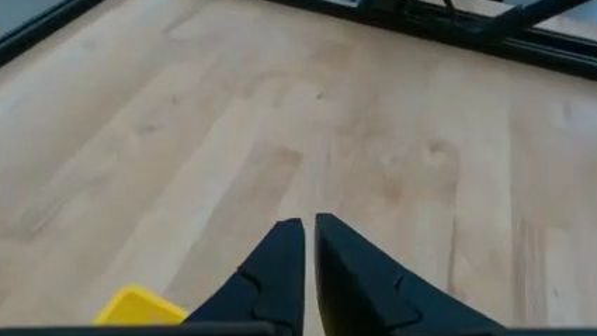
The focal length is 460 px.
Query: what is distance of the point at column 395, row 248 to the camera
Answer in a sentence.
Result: I'd estimate 36.9 centimetres.
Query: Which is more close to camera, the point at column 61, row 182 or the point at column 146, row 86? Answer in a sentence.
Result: That would be the point at column 61, row 182.
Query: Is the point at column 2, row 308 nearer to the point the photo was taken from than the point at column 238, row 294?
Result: no
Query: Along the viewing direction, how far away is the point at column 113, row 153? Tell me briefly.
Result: Estimated at 40.3 centimetres.
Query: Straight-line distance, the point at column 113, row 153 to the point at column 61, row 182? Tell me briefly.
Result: Roughly 5.1 centimetres.
